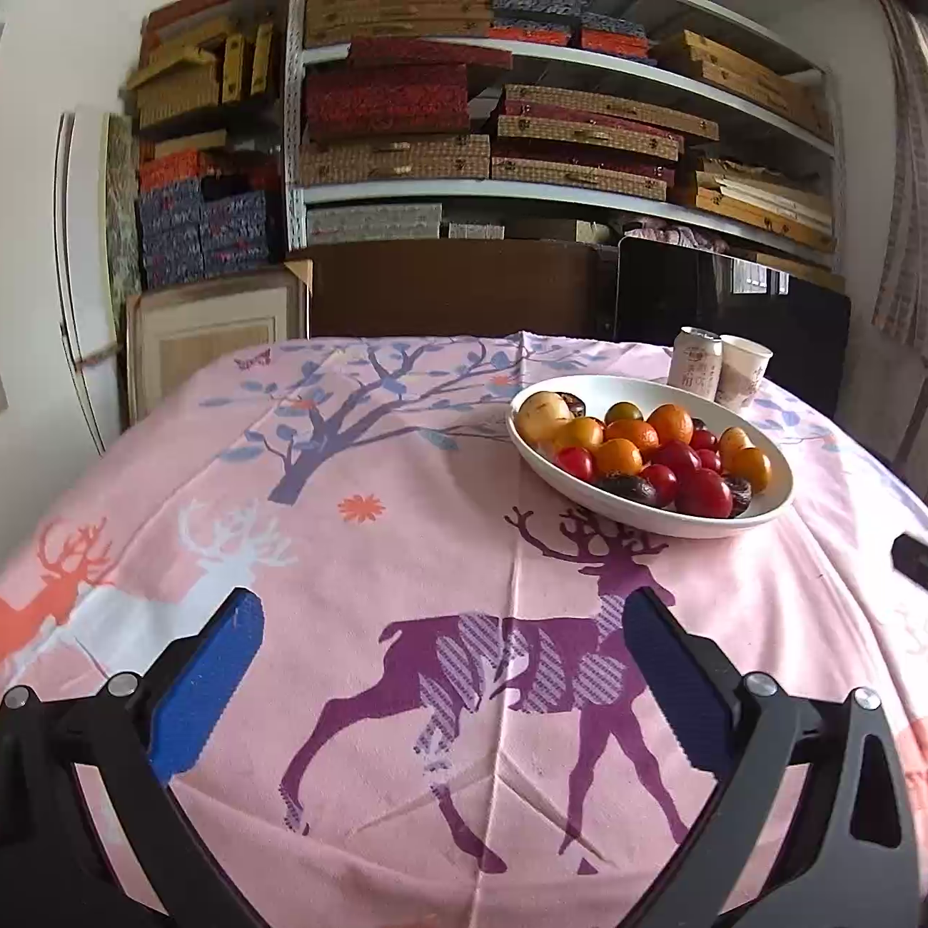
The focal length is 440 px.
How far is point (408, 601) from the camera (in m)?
0.231
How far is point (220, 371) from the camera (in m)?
0.555
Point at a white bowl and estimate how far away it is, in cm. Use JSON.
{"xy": [600, 391], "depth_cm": 43.2}
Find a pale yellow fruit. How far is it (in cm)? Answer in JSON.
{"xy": [541, 414], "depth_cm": 33.4}
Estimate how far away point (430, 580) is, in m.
0.244
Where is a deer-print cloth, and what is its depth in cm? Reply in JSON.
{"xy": [426, 726], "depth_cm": 16.8}
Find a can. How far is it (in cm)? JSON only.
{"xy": [696, 365], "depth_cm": 43.8}
